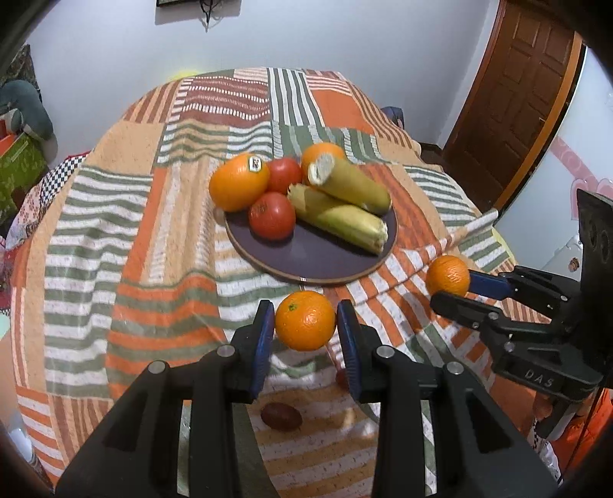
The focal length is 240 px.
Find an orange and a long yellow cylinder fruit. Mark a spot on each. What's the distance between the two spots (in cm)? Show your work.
Orange: pixel (305, 318), depth ≈ 11.5 cm
Long yellow cylinder fruit: pixel (339, 218), depth ≈ 22.6 cm
Offset across the image ≈ 7.1 cm
Depth offset = 22.6 − 11.5 = 11.1 cm
Straight-line distance = √(offset across the image² + depth offset²) = √(7.1² + 11.1²) = 13.2 cm
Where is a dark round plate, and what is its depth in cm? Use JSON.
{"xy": [313, 256], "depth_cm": 23.0}
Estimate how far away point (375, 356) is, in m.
0.075
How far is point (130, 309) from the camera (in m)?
0.161
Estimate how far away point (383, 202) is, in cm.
25.4
